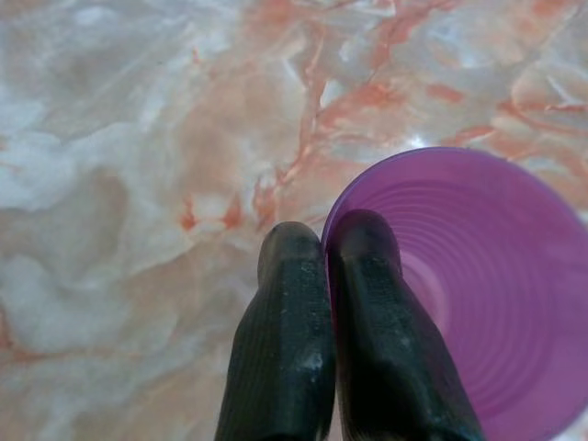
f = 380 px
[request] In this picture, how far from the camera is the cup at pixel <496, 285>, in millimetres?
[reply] approx. 131 mm
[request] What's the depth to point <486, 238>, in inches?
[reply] approx. 5.2 in
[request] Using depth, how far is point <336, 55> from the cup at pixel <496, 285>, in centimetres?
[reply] approx. 21.4 cm
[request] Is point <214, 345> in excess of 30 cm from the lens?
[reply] no
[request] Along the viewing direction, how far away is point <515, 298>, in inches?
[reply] approx. 4.9 in
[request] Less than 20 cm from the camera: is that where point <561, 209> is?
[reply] yes
